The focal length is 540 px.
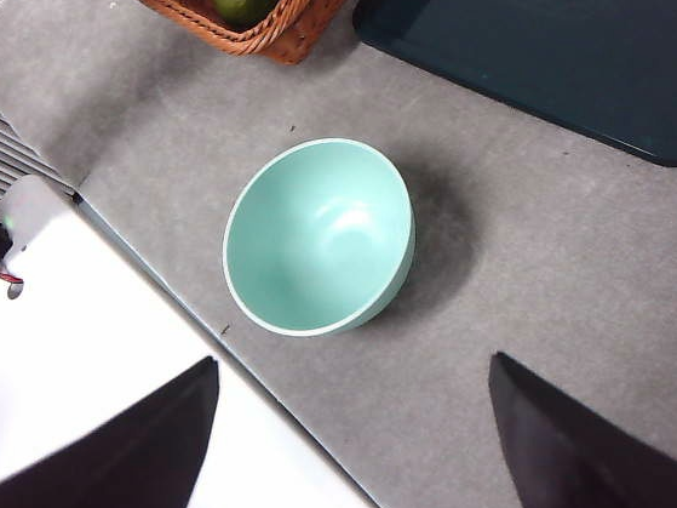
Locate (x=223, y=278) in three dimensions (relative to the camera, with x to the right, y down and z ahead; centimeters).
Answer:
(-8.3, 1.8, 39.9)

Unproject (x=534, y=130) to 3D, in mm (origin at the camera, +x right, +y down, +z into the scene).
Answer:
(121, -77, 334)

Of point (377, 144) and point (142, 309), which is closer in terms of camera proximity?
point (377, 144)

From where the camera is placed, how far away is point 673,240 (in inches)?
11.14

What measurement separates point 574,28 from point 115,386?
39.8 centimetres

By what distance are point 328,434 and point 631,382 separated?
0.17 m

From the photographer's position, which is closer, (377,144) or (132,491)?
(132,491)

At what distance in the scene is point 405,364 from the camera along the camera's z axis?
1.059ft

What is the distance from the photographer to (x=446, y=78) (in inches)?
14.66

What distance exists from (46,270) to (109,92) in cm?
17.7

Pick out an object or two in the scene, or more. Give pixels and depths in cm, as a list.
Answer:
- green bowl [317, 235]: 36.7 cm
- dark tray [560, 35]: 34.2 cm
- basket [276, 18]: 36.9 cm
- table [560, 268]: 30.2 cm

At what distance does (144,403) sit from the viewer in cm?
10.0

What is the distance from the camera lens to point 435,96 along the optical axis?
0.37 m

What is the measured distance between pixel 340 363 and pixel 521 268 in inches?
4.84

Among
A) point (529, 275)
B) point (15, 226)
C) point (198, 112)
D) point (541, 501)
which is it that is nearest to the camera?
point (541, 501)

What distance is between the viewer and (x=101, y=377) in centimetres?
41.4

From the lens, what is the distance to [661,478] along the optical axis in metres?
0.07

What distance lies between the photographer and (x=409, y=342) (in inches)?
12.83
